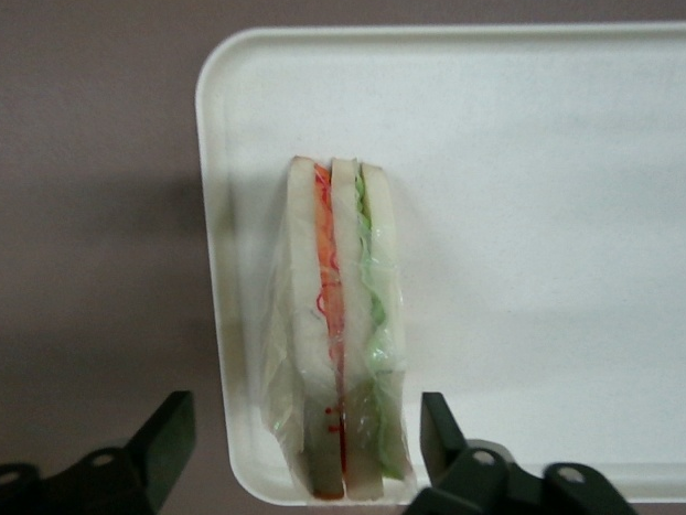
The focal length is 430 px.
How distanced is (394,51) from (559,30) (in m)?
0.08

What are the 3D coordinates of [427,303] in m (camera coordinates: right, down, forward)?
(0.047, 0.026, 0.238)

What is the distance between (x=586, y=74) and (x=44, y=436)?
1.209 ft

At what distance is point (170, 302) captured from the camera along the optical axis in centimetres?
24.0

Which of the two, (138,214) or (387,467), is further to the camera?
(138,214)

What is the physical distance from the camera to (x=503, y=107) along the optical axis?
0.21 metres

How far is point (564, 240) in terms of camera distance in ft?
0.75

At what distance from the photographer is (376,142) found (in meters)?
0.22

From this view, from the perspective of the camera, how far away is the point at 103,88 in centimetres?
21.4

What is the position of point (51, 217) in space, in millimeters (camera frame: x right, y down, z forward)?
(-157, -21, 229)

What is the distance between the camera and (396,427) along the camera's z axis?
156 mm

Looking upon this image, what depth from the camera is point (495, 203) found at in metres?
0.23

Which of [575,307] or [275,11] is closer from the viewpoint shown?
[275,11]

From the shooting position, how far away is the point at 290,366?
0.16m

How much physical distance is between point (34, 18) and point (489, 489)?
270 millimetres

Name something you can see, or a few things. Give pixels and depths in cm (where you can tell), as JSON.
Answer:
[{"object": "tray", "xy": [539, 160], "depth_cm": 21.9}, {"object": "clear-wrapped triangular white-bread sandwich", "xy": [341, 336]}]

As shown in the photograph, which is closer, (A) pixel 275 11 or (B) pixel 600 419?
(A) pixel 275 11

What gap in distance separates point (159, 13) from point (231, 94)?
4.9 centimetres
